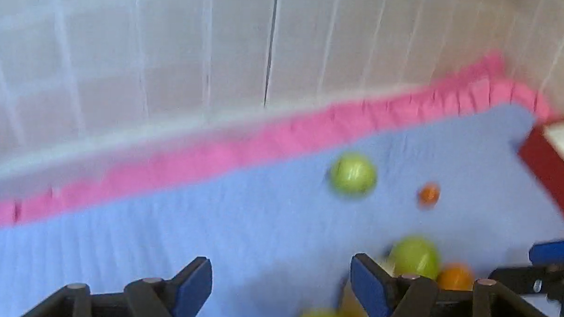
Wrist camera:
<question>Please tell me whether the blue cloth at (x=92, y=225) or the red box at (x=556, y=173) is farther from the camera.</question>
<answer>The red box, I'd say.</answer>
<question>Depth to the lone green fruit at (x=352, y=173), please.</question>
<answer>The lone green fruit at (x=352, y=173) sits about 0.357 m away.</answer>
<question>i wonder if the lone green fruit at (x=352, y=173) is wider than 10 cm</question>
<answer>No.</answer>
